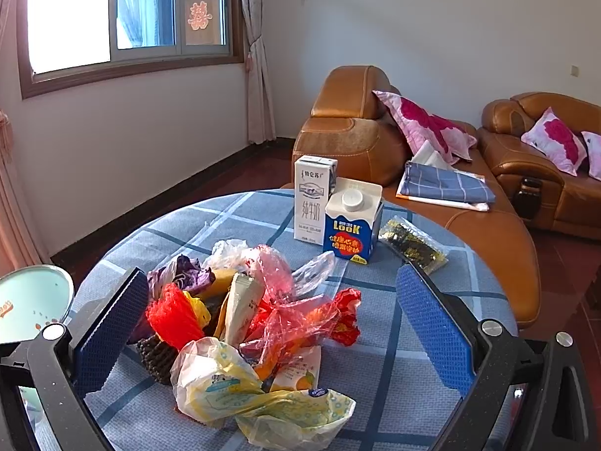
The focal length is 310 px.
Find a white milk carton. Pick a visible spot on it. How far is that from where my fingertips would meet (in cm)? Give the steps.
Where the fingertips would meet: pixel (271, 265), depth ≈ 12.9 cm
White milk carton: pixel (313, 198), depth ≈ 45.2 cm
Ahead = object depth − fingertip depth = 45.2 − 12.9 = 32.3 cm
Right of the fingertips ≈ 6.5 cm
Down from the fingertips ≈ -1.0 cm
Total distance = √(ahead² + right² + down²) = √(32.3² + 6.5² + (-1.0)²) = 33.0 cm
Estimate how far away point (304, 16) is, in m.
2.455
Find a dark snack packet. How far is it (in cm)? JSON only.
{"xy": [412, 248], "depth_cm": 42.2}
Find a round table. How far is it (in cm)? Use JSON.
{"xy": [382, 356], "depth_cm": 26.8}
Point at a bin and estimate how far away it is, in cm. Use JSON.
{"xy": [21, 302], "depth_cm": 38.5}
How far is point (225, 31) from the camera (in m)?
2.356
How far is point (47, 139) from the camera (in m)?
1.132
